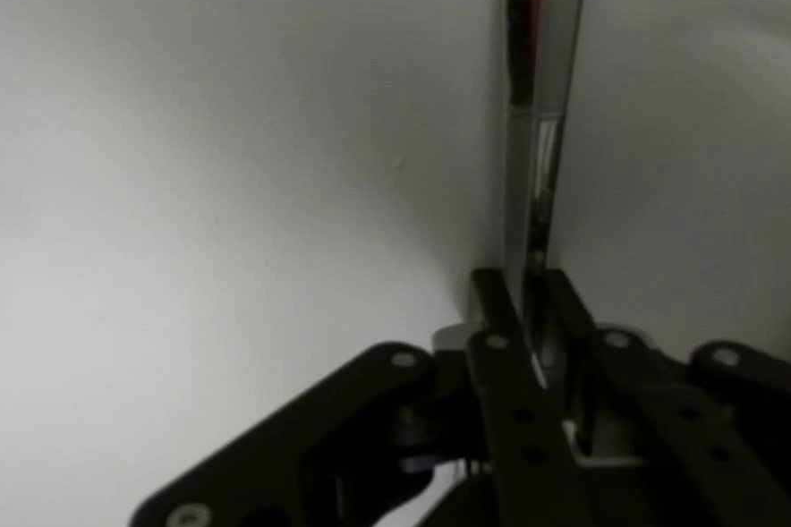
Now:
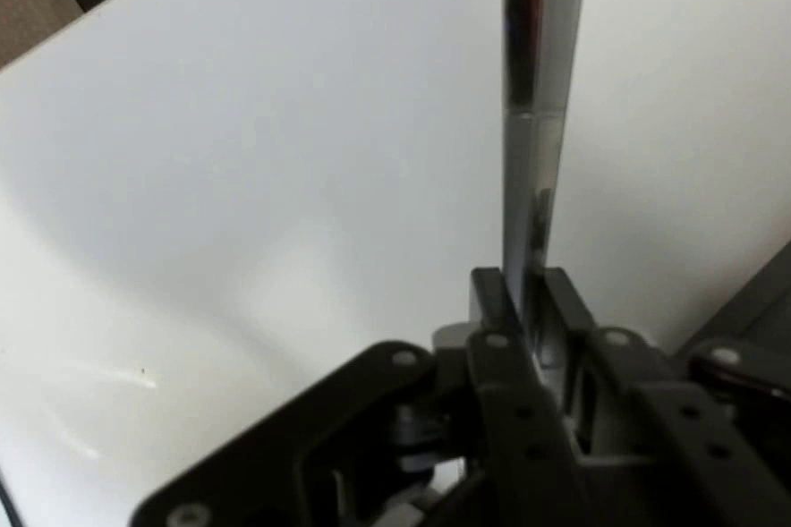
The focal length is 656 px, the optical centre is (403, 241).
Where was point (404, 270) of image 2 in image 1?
[238, 327]
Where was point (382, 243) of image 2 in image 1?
[170, 281]
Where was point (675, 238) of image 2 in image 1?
out of view
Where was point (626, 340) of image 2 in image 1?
on the gripper
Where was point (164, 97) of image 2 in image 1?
out of view
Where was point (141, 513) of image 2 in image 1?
on the gripper
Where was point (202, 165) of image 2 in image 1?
out of view
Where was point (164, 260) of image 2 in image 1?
out of view
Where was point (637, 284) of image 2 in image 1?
[744, 232]
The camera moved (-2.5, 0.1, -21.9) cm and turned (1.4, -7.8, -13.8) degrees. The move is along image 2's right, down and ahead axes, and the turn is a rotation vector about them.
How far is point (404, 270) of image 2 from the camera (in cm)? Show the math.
Match in image 1: (238, 327)
Lens distortion: small
Corrected for the turn = (238, 327) rotated by (-1.4, 7.8, 13.8) degrees = (312, 310)
Disparity in x = 312 - 404 = -92 px
Pixels from centre = 312 - 403 = -91 px
Depth = (focal length · move right - pixels from centre · move ahead) / disparity = (656 · (-2.5) - (-91) · (-21.9)) / (-92) = (-1640 - 1992.9) / (-92) = -3632.9 / (-92) = 39.5 cm
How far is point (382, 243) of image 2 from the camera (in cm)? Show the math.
Match in image 1: (170, 281)
Lens distortion: small
Corrected for the turn = (170, 281) rotated by (-1.4, 7.8, 13.8) degrees = (261, 251)
Disparity in x = 261 - 382 = -121 px
Pixels from centre = 261 - 403 = -142 px
Depth = (focal length · move right - pixels from centre · move ahead) / disparity = (656 · (-2.5) - (-142) · (-21.9)) / (-121) = (-1640 - 3109.8) / (-121) = -4749.8 / (-121) = 39.3 cm
